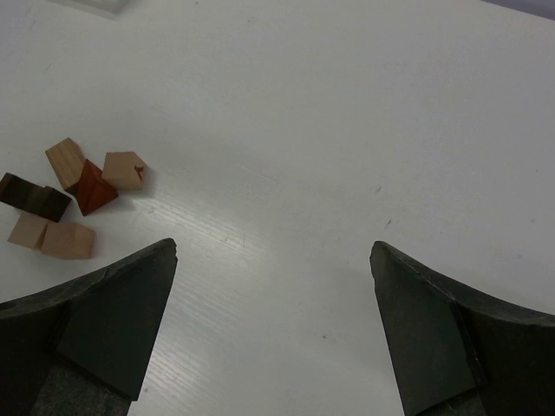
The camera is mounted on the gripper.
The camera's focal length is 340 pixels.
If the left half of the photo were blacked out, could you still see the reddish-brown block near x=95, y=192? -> no
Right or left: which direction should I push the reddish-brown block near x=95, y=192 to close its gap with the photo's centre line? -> right
